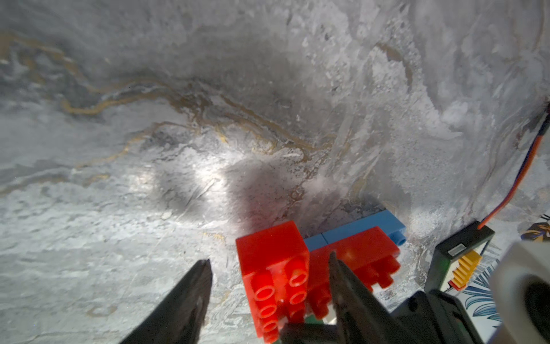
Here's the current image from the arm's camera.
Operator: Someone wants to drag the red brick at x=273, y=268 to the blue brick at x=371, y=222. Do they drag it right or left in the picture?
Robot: right
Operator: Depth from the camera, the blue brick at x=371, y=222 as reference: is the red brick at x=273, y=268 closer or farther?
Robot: closer
